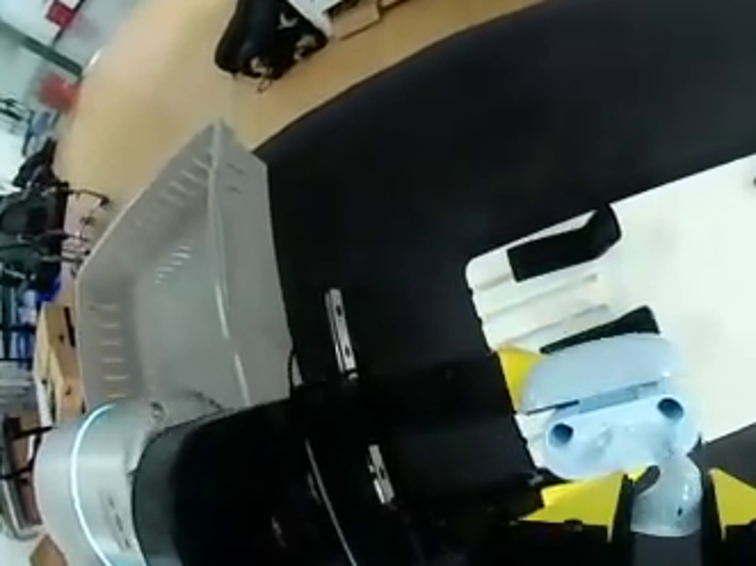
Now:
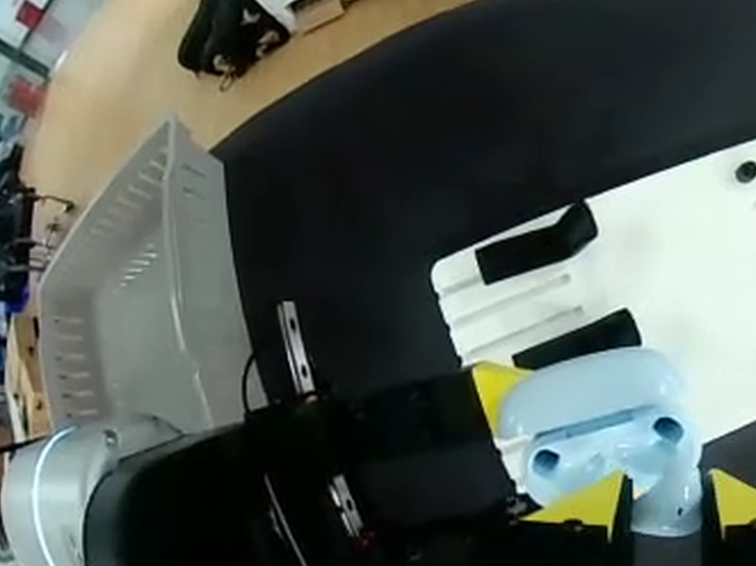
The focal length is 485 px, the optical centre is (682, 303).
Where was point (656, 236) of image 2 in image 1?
[678, 238]
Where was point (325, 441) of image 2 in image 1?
[364, 414]
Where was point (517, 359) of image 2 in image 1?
[544, 349]
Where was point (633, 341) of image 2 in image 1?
[650, 332]
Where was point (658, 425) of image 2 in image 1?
[662, 406]
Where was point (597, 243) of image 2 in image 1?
[621, 244]
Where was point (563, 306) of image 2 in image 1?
[589, 304]
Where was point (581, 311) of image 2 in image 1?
[606, 308]
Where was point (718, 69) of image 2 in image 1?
[739, 80]
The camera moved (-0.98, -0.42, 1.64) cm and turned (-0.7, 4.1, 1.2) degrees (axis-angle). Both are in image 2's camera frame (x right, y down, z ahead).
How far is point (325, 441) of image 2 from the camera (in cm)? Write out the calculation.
Match in image 1: (364, 414)
Lens distortion: too large to triangulate
Depth by eye ≈ 11.0 cm
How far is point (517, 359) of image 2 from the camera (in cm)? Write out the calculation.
Match in image 1: (544, 349)
Lens distortion: too large to triangulate
Depth by eye ≈ 24.1 cm
